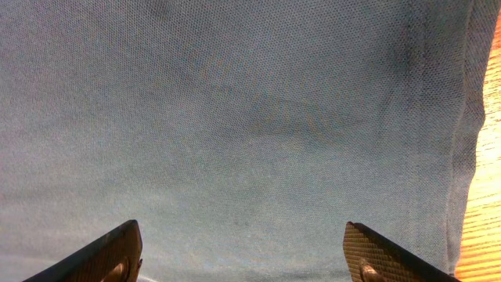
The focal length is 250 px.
The approach-axis offset between the TCP and the hem near column 468, row 157 is 0.049 m.
The end effector points straight at the hem near column 468, row 157 after shifting 0.119 m to the right and 0.006 m up.
